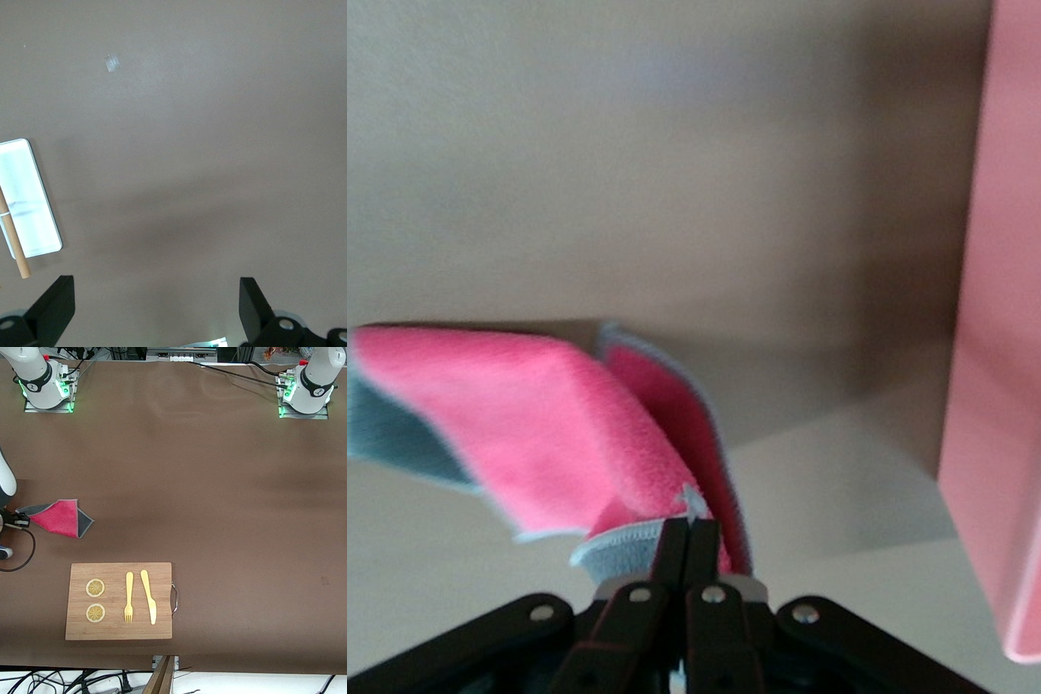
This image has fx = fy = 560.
Work out whether the cloth at (541, 420) or the surface at (449, 493) is the more distant one.
=> surface at (449, 493)
Work out whether the surface at (606, 53) or the surface at (761, 408) is the more distant one.
=> surface at (761, 408)
Work out whether the surface at (625, 84) or the surface at (915, 657) is the more distant one.
=> surface at (625, 84)
What depth would a depth sensor at the camera report for the surface at (894, 132) in inches? Number only.
=> 9.0
